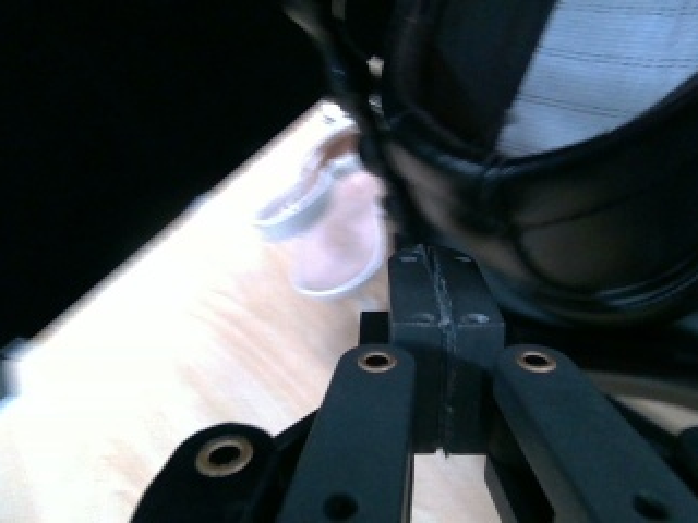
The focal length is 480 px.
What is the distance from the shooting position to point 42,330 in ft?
1.376

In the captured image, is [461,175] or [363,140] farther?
[363,140]

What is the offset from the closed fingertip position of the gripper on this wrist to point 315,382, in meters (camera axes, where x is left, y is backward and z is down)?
(0.038, -0.175, 0.066)

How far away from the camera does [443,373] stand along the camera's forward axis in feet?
0.266

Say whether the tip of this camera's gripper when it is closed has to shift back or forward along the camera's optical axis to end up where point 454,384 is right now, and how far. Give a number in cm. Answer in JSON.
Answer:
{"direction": "back", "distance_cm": 3.1}

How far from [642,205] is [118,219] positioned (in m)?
0.462

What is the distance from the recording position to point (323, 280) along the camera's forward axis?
240mm

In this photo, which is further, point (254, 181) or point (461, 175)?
point (254, 181)

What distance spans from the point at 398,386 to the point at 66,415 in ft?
1.172

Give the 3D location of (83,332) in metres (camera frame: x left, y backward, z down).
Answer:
(0.207, -0.389, 0.056)

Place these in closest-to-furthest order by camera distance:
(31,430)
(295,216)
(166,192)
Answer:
(295,216)
(31,430)
(166,192)

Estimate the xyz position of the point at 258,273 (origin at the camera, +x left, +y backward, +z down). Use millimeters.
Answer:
(65, -355, 9)

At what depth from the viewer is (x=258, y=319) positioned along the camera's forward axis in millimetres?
330

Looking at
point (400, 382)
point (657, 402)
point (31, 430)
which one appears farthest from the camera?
point (31, 430)

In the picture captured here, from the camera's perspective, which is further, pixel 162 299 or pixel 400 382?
pixel 162 299

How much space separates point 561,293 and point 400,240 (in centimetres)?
8.3

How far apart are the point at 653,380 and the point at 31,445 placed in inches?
15.21

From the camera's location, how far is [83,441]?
1.074 feet

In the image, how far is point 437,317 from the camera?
8.2 centimetres

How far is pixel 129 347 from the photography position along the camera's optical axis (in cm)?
36.1

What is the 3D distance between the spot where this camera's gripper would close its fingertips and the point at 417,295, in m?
0.022

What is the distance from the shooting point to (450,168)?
7.7 centimetres

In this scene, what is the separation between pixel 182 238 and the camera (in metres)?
0.412

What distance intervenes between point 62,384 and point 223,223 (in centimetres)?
16.6

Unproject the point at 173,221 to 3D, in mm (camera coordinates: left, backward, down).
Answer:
(160, -451, -37)

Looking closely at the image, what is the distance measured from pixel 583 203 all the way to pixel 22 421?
1.350 ft

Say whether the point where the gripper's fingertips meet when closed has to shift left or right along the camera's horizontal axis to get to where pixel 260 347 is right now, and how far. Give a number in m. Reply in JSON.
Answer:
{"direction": "left", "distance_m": 0.075}
